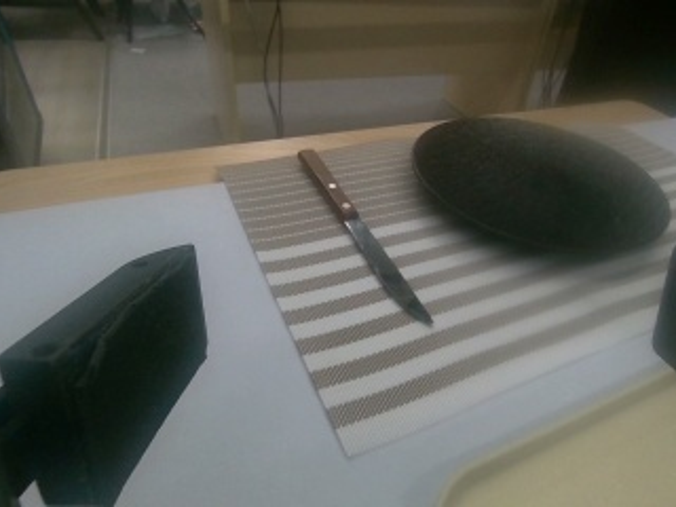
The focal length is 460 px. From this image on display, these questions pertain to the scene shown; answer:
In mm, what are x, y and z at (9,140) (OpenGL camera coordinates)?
(-852, 295, -1274)

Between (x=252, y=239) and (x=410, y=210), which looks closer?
(x=252, y=239)

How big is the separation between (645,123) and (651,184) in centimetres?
22.5

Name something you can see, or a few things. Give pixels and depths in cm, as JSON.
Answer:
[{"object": "knife", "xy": [362, 231], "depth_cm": 32.8}]

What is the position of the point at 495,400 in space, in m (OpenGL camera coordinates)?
(0.081, -0.075, -0.228)

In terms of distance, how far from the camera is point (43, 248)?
0.31 m

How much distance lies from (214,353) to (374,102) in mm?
2170

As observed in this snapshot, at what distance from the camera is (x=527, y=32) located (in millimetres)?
1673

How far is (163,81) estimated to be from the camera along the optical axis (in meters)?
2.29

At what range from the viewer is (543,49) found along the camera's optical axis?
1.69 m

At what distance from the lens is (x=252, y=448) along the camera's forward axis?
20.8 centimetres

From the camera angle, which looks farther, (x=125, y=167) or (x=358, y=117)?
(x=358, y=117)

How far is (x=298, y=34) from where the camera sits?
1437 mm

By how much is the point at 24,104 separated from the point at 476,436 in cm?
178.6

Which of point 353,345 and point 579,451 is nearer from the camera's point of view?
point 579,451

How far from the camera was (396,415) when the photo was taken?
22.1 centimetres

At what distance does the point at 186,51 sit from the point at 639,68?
232.8cm

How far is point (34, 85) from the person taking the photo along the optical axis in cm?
215.5
